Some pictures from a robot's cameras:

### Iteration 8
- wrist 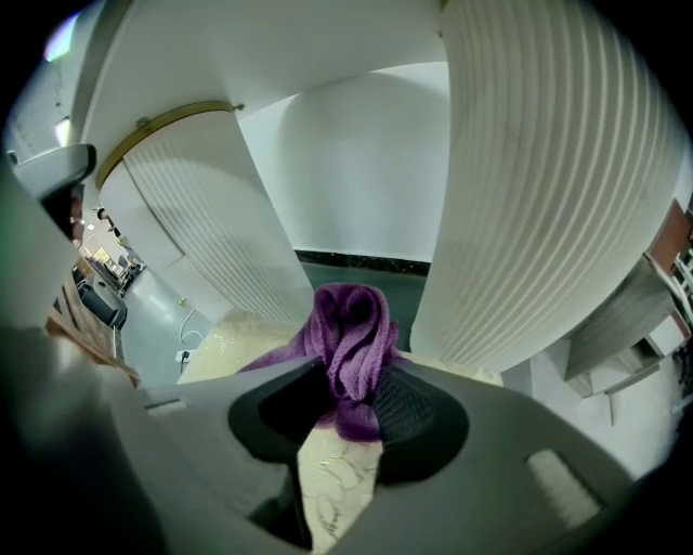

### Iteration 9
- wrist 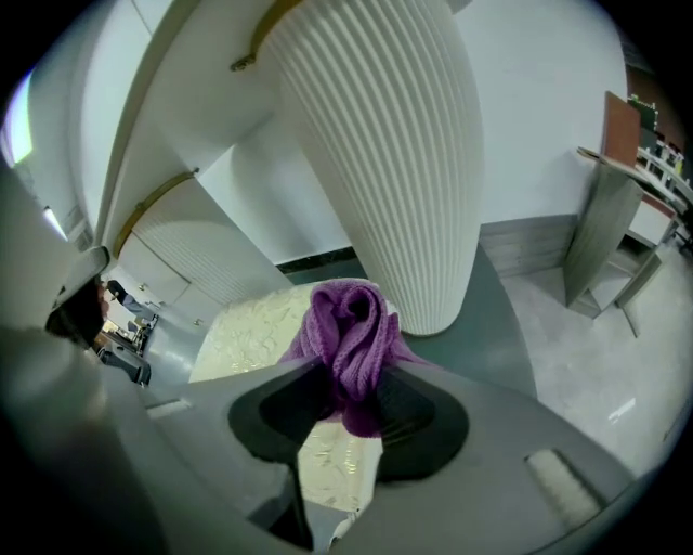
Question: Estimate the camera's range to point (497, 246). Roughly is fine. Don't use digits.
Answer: twenty-four inches

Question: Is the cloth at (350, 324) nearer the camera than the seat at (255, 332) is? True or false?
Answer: true

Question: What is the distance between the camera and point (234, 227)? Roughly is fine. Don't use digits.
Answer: twenty inches

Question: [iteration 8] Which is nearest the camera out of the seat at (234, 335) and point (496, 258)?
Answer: point (496, 258)

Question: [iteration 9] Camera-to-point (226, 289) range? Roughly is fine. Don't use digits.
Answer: eighteen inches

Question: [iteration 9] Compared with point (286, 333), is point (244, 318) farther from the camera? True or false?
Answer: true

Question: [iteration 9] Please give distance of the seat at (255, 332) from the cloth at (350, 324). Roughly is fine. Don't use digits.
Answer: seven inches

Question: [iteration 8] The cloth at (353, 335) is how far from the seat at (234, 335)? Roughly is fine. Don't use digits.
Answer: six inches

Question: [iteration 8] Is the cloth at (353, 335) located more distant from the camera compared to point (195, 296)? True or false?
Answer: false

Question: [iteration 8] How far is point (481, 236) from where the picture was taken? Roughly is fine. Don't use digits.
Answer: five inches

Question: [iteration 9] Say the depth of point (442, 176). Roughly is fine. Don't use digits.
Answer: six inches

